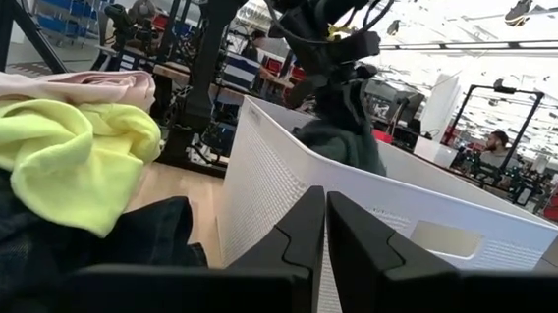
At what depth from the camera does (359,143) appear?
43.8 centimetres

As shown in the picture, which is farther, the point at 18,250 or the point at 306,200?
the point at 18,250

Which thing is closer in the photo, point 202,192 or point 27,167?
point 27,167

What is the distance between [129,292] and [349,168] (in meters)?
0.20

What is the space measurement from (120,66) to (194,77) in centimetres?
158.4

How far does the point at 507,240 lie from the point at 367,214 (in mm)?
271

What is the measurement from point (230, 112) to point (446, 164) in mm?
2405

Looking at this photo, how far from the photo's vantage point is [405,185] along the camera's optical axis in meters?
0.23

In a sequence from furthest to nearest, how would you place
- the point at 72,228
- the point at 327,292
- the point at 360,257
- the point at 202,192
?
the point at 202,192
the point at 327,292
the point at 72,228
the point at 360,257

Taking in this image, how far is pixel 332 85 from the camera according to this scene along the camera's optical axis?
1.408 feet

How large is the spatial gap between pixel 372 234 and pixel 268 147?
0.819ft

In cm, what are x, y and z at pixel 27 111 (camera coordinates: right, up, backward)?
(-17.0, 3.1, -22.0)

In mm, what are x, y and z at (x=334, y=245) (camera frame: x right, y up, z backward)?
(15, -24, -85)

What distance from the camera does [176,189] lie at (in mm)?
615

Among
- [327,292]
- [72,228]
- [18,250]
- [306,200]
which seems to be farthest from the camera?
[327,292]

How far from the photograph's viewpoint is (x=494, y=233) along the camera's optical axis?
0.27 meters

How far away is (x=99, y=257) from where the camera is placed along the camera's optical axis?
0.746ft

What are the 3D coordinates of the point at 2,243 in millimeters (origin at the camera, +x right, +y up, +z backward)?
(-139, -44, -164)

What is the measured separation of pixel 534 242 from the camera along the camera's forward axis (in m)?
0.29

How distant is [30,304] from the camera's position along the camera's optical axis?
0.529 ft

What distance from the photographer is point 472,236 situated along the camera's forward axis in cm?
27.8

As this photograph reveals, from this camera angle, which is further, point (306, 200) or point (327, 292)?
point (327, 292)

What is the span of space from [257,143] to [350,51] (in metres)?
0.20
